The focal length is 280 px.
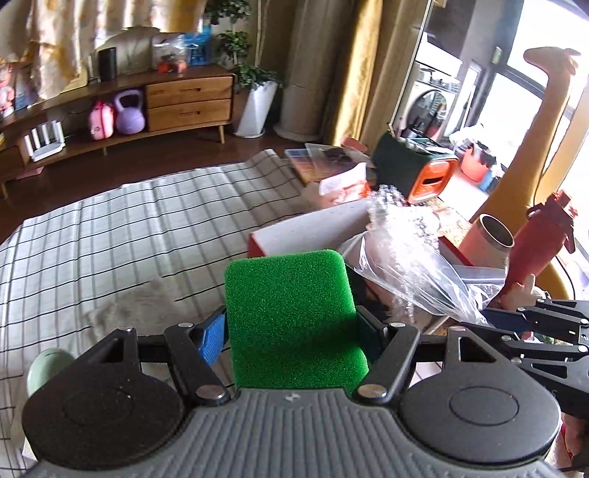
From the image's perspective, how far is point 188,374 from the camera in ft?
0.22

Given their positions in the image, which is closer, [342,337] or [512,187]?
[342,337]

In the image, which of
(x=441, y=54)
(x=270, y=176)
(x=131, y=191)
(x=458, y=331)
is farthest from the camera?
(x=441, y=54)

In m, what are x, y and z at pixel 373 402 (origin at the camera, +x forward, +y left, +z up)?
(0.055, -0.019, -0.037)

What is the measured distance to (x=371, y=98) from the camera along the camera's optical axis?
4.963 feet

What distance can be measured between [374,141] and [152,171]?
1393mm

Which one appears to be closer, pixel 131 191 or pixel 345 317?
pixel 345 317

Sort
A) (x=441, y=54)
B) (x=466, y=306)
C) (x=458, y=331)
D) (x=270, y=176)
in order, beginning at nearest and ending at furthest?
1. (x=458, y=331)
2. (x=466, y=306)
3. (x=270, y=176)
4. (x=441, y=54)

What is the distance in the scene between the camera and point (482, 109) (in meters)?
2.12

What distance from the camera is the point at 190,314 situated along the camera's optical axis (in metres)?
0.35

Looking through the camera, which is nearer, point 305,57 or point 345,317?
point 345,317

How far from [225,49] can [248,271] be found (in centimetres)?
173.8

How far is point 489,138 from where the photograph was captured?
213.6 cm

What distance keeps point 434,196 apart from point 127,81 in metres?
1.61

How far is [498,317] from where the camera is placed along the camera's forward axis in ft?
0.54

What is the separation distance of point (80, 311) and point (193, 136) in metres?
1.60

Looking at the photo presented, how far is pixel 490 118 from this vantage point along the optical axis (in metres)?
2.11

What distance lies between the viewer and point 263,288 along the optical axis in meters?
0.14

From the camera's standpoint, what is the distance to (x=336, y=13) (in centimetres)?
116.9

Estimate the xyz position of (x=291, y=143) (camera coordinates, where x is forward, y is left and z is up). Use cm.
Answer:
(179.1, 0.4, 69.0)

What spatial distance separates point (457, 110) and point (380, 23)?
1.37 metres

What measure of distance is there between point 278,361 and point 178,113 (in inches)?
62.68

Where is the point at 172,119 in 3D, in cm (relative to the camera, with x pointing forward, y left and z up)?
(135.1, 68.1, 71.5)
